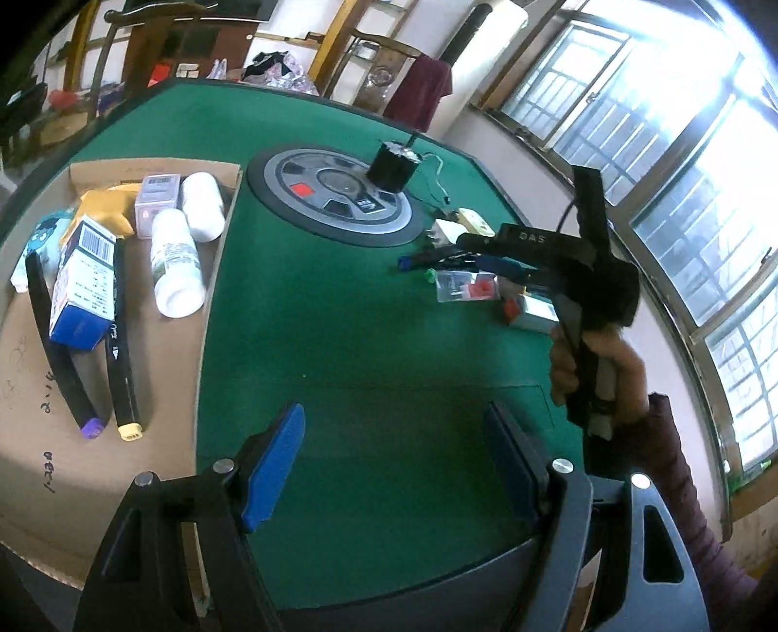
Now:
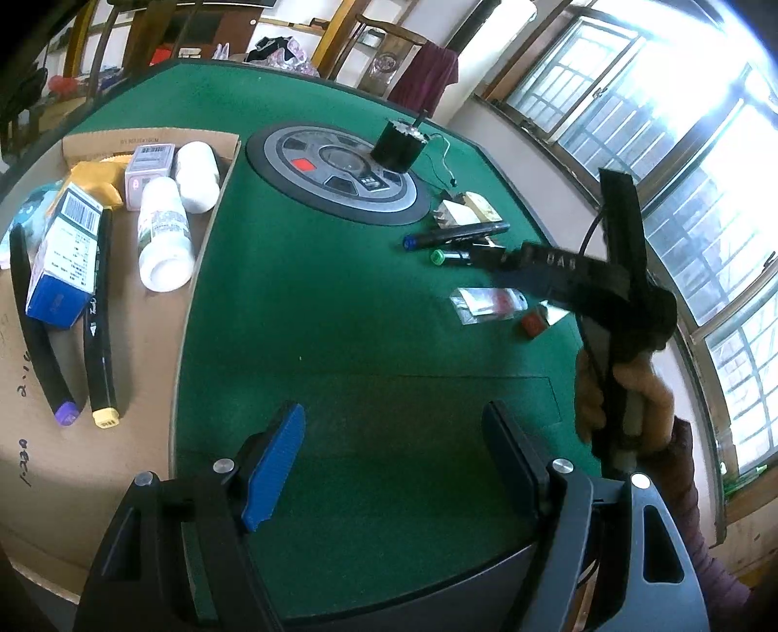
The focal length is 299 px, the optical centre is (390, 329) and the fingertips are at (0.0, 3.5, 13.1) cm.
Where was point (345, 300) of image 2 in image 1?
[345, 321]
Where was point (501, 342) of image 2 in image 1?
[495, 354]
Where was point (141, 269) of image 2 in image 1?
[157, 297]
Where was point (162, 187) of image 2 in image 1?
[172, 220]
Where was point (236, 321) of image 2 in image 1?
[246, 341]
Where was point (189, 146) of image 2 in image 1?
[194, 176]
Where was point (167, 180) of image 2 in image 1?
[175, 212]
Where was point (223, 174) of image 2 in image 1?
[228, 203]
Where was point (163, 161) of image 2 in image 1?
[170, 192]
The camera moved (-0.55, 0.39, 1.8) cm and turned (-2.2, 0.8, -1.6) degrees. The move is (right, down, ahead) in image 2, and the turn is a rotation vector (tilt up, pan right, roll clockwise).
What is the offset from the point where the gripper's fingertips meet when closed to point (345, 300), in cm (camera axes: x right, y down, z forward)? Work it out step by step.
Same point in image 1: (345, 321)
Lens distortion: small
Corrected for the turn = (345, 321) rotated by (2.2, -0.8, 1.6) degrees = (341, 308)
Disparity in y = 308 - 300 = 8 px, too small to triangulate
Estimated depth: about 20.1 cm
Right of the camera = (x - centre x) * depth / focal length = (345 - 390) * 20.1 / 299 = -3.0 cm
Down from the camera = (y - centre y) * depth / focal length = (300 - 329) * 20.1 / 299 = -1.9 cm
From the fingertips = (right, down, depth) - fingertips = (-3.0, -1.9, 20.1) - (0.0, 3.5, 13.1) = (-3.0, -5.4, 7.0) cm
Is that point where the fingertips would close? no
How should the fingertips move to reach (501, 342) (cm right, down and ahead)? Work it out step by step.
Same point in image 1: (495, 354)
Lens distortion: too large to triangulate
Estimated depth: about 25.9 cm
Right of the camera: about 10.1 cm
Down from the camera: about 1.1 cm
From the fingertips = (right, down, depth) - fingertips = (10.1, 1.1, 25.9) - (0.0, 3.5, 13.1) = (10.1, -2.4, 12.8) cm
Is that point where the fingertips would close? no
